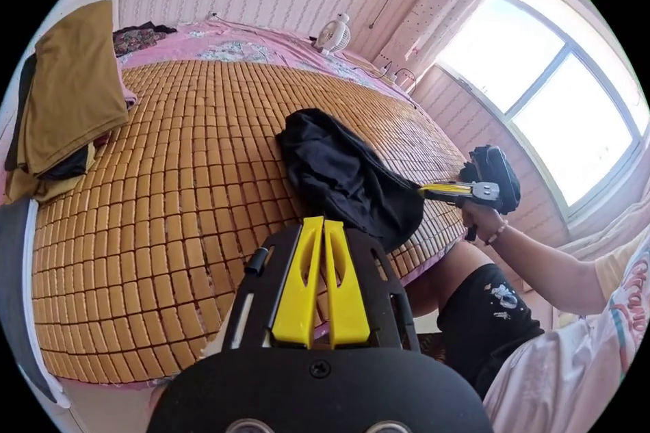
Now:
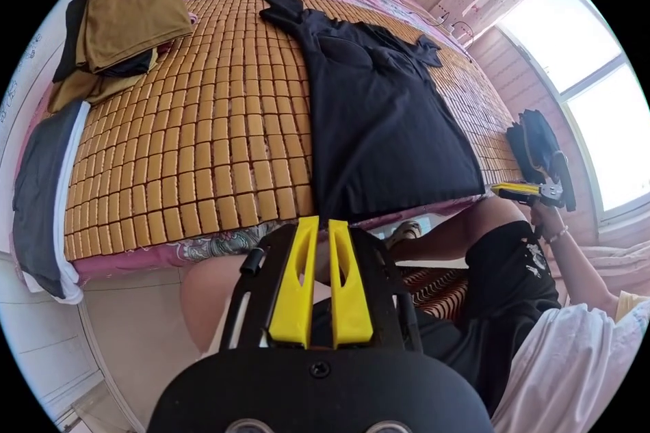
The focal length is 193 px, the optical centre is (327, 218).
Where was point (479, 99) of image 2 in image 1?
[428, 148]
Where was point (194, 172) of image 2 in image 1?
[142, 312]
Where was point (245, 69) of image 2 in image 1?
[180, 174]
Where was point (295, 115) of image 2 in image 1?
[236, 231]
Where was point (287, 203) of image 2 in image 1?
hidden
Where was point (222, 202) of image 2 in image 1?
[176, 347]
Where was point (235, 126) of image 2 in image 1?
[173, 256]
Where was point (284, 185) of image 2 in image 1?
hidden
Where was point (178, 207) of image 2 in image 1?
[136, 349]
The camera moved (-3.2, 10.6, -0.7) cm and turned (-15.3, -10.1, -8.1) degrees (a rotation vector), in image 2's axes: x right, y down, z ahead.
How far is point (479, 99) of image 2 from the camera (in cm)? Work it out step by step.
Match in image 1: (428, 148)
Lens distortion: too large to triangulate
Depth ≈ 63.9 cm
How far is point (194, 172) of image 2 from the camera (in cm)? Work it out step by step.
Match in image 1: (142, 312)
Lens distortion: too large to triangulate
Depth ≈ 23.5 cm
